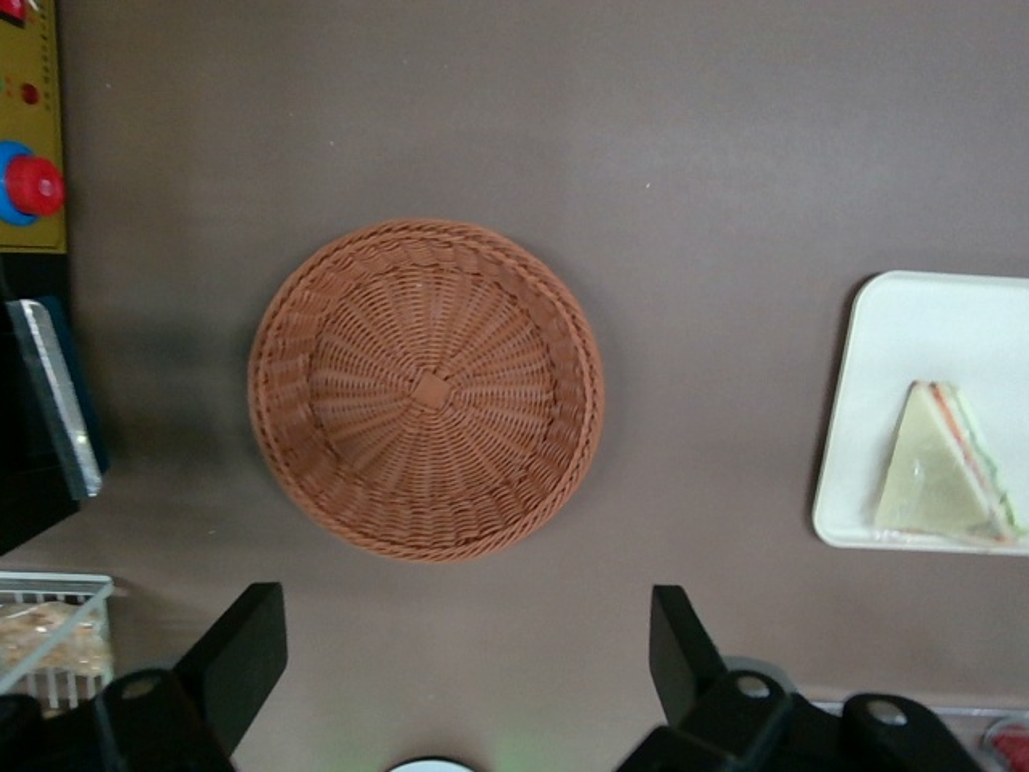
The tray seen at x=920, y=325 is the target; the vertical direction the sandwich needs to travel in the image is up.
direction to move the basket seen at x=426, y=381 to reach the tray seen at x=920, y=325, left or right: right
Measured against the sandwich, the basket seen at x=426, y=381 falls to the left in the image.
